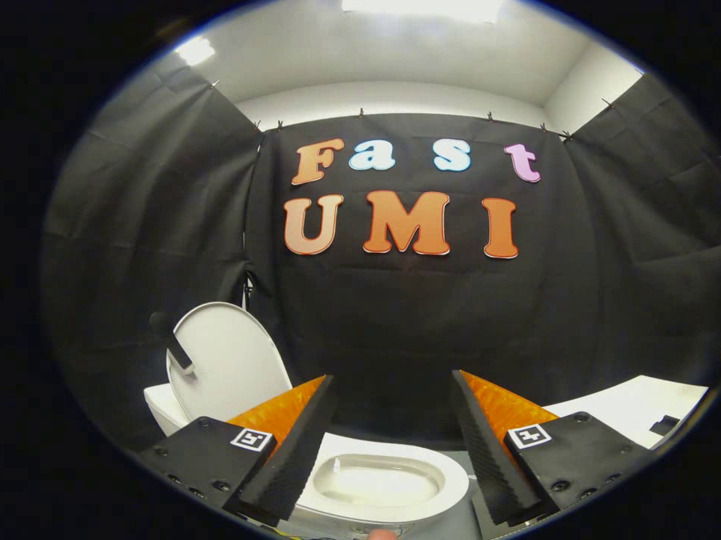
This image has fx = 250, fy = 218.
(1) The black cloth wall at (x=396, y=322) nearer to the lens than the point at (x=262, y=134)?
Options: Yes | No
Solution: Yes
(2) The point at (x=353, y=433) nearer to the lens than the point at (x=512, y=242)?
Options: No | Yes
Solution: No
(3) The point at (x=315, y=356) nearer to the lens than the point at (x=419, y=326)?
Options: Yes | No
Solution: No
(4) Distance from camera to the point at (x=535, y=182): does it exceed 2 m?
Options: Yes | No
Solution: No
